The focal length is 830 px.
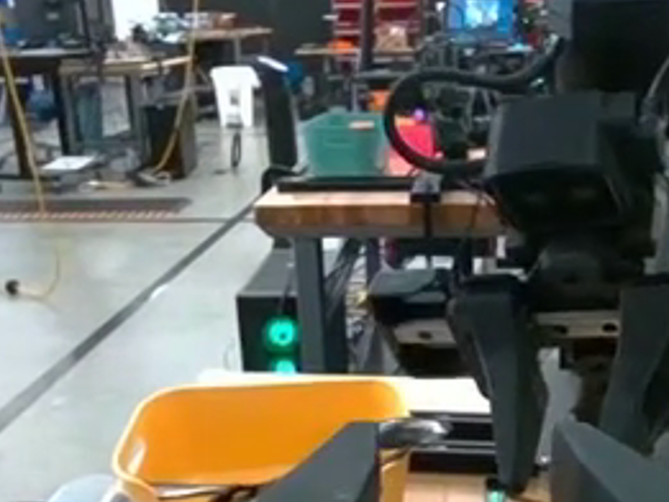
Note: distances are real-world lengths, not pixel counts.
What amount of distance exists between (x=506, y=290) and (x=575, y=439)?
0.23m

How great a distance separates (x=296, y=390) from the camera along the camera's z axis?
2.164ft

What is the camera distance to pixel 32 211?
216.45 inches

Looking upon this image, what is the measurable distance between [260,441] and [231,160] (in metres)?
5.83

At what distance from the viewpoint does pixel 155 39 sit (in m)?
5.90

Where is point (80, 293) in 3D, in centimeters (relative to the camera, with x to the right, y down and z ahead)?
(-117.2, 20.5, 395.9)

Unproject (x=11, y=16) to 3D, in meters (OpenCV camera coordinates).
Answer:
(-2.128, -1.541, 5.806)

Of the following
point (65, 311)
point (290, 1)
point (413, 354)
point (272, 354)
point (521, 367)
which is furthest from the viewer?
point (290, 1)

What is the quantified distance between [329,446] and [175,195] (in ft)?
18.77

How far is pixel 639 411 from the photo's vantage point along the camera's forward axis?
27.8 cm

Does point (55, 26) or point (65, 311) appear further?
point (55, 26)

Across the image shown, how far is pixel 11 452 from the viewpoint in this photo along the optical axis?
2568 millimetres

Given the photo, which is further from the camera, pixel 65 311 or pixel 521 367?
pixel 65 311

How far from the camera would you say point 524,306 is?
1.075 ft

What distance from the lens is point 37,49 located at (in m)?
5.80

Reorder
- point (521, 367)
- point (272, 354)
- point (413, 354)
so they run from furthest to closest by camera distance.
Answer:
point (272, 354) → point (413, 354) → point (521, 367)

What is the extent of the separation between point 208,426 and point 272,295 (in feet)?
5.09

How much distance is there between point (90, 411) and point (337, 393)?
2335mm

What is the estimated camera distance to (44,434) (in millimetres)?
2665

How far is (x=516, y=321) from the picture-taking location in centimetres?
31.7

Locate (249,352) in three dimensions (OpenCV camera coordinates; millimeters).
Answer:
(-227, 279, 2273)

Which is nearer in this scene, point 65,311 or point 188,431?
point 188,431

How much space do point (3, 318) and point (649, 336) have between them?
3.78 metres
